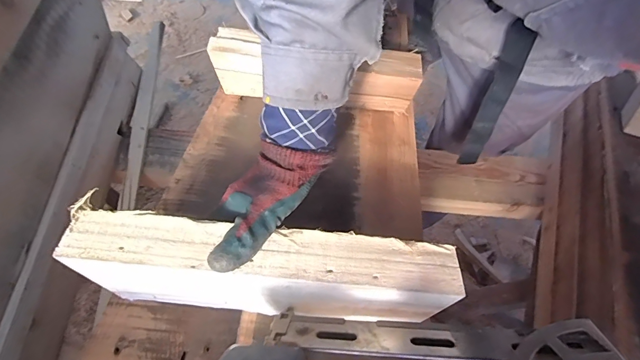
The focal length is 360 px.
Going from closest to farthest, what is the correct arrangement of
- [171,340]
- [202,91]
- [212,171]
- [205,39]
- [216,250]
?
1. [216,250]
2. [171,340]
3. [212,171]
4. [202,91]
5. [205,39]

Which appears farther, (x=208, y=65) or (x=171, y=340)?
(x=208, y=65)

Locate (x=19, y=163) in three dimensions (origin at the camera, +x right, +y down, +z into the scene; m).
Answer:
(-0.438, -0.024, 0.523)

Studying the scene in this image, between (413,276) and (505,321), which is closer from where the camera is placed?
(413,276)

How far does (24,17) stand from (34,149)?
0.210 metres

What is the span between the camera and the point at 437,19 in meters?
0.471

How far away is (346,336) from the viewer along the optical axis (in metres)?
0.297

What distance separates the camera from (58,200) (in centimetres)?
57.7

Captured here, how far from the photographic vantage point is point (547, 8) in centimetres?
25.6

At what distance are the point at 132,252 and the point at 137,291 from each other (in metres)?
0.075

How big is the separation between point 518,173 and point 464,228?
560 millimetres

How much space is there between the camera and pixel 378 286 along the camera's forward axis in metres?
0.297

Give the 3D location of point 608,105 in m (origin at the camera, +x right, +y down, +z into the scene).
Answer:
(0.475, -0.122, 0.591)

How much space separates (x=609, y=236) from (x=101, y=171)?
82.5 centimetres

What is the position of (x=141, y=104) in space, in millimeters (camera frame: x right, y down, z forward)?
(-408, -174, 820)

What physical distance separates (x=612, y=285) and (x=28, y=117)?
2.728 ft

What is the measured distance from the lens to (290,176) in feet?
1.067

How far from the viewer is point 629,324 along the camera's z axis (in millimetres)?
384

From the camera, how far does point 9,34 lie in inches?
20.93

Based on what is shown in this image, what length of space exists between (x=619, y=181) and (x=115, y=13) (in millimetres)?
2224

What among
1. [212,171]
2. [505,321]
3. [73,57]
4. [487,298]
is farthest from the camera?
[505,321]

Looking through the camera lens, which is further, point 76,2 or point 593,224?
point 76,2

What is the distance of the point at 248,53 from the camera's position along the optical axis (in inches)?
19.90
